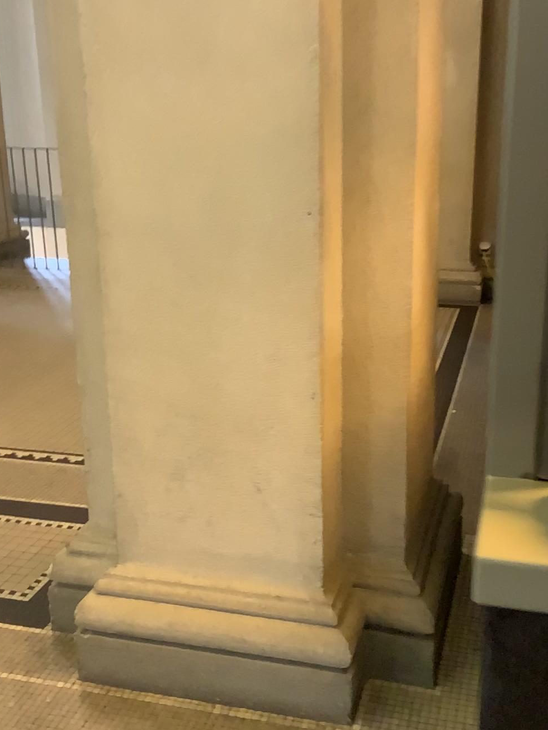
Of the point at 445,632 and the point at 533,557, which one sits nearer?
the point at 533,557

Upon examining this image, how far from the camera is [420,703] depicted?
2.24 m

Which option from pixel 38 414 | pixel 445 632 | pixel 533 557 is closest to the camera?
pixel 533 557

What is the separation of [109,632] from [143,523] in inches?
11.1

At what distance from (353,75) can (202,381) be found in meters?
0.78

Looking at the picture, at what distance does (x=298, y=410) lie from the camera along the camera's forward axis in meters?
2.06

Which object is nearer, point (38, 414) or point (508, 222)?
point (508, 222)

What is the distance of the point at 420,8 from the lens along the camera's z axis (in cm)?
191

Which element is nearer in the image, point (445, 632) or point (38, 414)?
point (445, 632)

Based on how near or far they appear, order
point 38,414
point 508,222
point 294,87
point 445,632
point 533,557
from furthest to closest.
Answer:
point 38,414, point 445,632, point 294,87, point 508,222, point 533,557

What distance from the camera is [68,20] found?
2087 mm

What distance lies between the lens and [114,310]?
83.3 inches

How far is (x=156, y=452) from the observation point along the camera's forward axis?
221cm

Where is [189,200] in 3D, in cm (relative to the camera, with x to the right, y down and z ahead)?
(-19, -36, 199)

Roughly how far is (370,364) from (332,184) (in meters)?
0.45

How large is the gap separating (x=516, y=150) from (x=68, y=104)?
1.50 m

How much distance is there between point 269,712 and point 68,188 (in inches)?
54.4

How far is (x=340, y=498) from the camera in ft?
7.43

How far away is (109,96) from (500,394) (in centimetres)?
125

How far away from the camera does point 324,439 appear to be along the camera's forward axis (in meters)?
2.13

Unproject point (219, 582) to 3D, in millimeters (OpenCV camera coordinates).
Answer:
(-135, 538, 2249)

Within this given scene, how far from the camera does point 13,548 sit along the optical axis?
3004 millimetres

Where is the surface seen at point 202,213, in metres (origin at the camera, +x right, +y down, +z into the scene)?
(-0.16, -0.34, 1.99)
